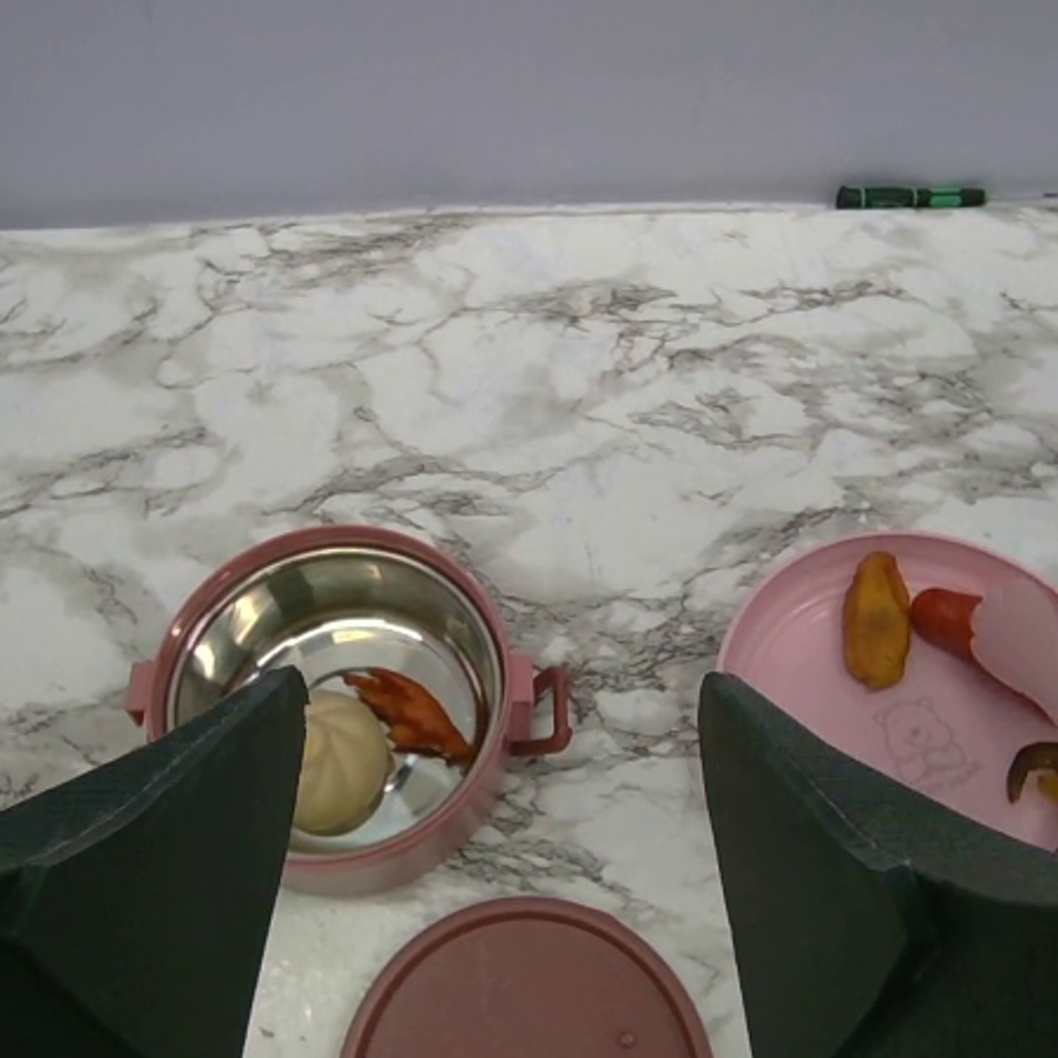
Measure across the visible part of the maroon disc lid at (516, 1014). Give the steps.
True size: about 13.3 cm
Endpoints: (356, 1014), (696, 1014)
Size in the image = 696 - 356 = 340 px
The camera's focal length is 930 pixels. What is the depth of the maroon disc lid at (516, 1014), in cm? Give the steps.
Depth = focal length * true size / size in the image = 930 * 13.3 / 340 = 36.4 cm
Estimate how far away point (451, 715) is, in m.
0.420
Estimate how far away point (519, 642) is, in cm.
45.0
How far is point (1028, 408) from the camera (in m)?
0.528
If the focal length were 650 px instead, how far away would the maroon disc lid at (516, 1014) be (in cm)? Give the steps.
Depth = focal length * true size / size in the image = 650 * 13.3 / 340 = 25.4 cm
